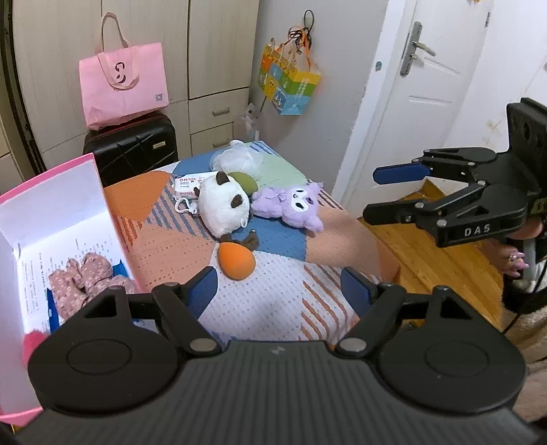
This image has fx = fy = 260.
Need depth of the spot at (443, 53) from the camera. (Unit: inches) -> 30.0
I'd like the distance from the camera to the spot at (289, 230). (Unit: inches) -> 14.8
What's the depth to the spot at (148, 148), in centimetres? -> 80.0
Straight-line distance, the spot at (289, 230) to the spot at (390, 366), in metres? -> 0.329
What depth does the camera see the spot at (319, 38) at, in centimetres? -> 76.6
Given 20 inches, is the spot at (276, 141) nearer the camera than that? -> no
